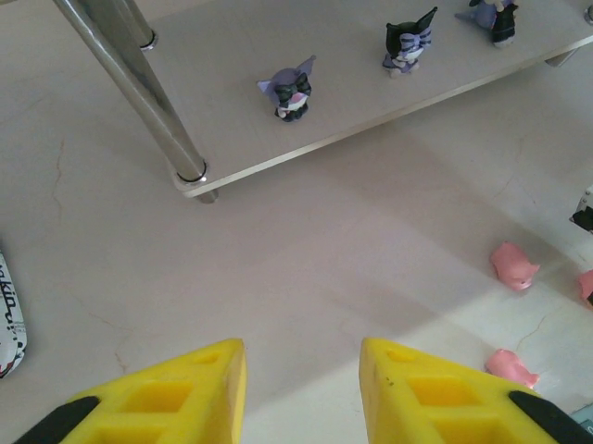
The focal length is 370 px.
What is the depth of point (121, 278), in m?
0.371
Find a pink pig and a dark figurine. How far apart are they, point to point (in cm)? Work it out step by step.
Pink pig: at (515, 272), depth: about 35.6 cm
Dark figurine: at (409, 39), depth: about 32.0 cm
Gap in the image plane: about 24.1 cm
Depth gap = 35.6 - 32.0 = 3.6 cm
Total distance = sqrt(gap in the image plane^2 + depth gap^2) = sqrt(24.1^2 + 3.6^2) = 24.4 cm
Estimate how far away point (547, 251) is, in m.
0.386
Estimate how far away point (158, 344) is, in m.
0.355
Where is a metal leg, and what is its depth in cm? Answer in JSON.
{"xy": [99, 20], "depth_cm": 16.3}
